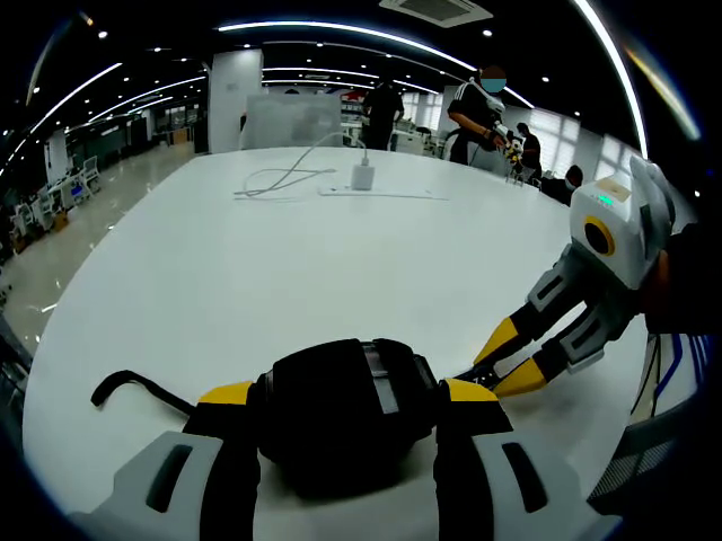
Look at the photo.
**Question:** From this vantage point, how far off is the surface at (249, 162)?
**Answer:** 63.6 centimeters

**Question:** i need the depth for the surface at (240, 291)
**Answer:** 21.5 centimeters

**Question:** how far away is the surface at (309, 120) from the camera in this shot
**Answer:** 89.4 centimeters

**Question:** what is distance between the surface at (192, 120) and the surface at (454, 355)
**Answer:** 526.9 centimeters

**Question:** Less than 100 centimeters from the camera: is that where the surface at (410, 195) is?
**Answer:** Yep

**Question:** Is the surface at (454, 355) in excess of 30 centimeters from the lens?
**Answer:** Nope

